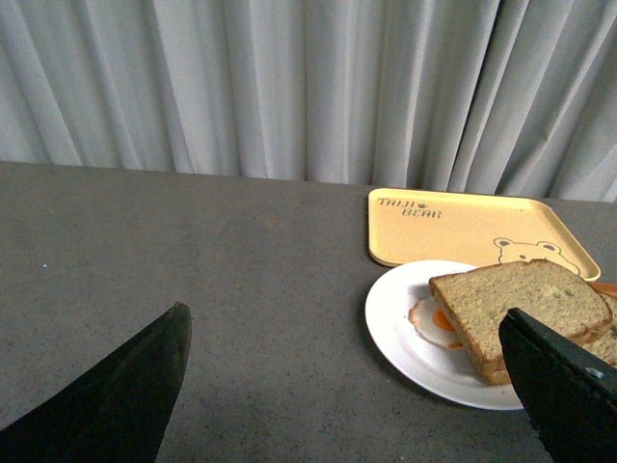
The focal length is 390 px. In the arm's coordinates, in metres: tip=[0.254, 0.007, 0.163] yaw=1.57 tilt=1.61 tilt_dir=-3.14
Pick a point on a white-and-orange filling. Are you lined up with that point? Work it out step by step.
White-and-orange filling: at (439, 319)
Going straight down, the gripper lands: below the image
Offset right in the image: about 0.139 m
Offset up in the image: about 0.243 m
Image right, in the arm's axes = (cos(yaw), sin(yaw)) = (cos(1.57), sin(1.57)) = (0.001, 1.000)
Image up, in the arm's axes = (-sin(yaw), cos(yaw)) = (-1.000, 0.001)
Move = offset right * image right + offset up * image up = 0.139 * (0.001, 1.000) + 0.243 * (-1.000, 0.001) = (-0.243, 0.139) m
Goal = tip + move = (0.254, 0.007) + (-0.243, 0.139) = (0.011, 0.146) m
Length of the move = sqrt((-0.243)^2 + 0.139^2) = 0.280 m
Lined up (within 0.02 m)? 0.280 >= 0.02, so no
